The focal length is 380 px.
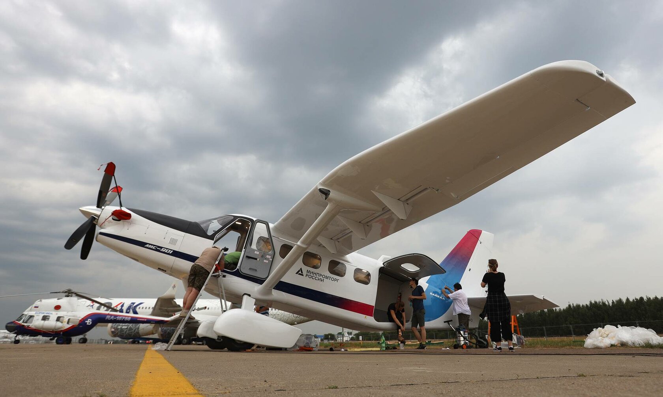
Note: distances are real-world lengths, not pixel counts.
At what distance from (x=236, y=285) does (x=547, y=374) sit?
19.4ft

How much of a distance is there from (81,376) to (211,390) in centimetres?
113

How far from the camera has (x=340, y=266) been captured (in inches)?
335

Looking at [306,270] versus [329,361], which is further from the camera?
[306,270]

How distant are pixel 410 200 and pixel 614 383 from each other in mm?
4602

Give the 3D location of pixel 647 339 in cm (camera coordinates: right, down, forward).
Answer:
(567, 253, 673)

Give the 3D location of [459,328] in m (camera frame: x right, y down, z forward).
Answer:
(3.33, 3.37, 9.74)

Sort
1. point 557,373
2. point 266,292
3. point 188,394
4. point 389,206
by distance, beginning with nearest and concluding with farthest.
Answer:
point 188,394 → point 557,373 → point 389,206 → point 266,292

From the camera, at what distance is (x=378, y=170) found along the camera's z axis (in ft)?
18.5

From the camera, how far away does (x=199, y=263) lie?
21.8ft

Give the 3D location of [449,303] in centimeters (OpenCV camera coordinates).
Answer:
(334, 296, 1059)

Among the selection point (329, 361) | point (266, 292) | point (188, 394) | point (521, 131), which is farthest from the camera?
point (266, 292)

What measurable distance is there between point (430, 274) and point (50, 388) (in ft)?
27.1

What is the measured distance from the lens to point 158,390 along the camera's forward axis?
1771 mm

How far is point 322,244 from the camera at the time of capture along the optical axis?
8164 mm

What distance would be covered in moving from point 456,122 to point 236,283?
5.02 meters

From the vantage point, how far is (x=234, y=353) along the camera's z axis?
221 inches

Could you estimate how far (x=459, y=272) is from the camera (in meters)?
11.6

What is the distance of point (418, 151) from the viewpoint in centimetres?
520

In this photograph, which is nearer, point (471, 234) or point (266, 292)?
point (266, 292)

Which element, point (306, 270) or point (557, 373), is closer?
point (557, 373)

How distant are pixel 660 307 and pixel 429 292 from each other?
150 ft

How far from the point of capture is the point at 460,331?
383 inches
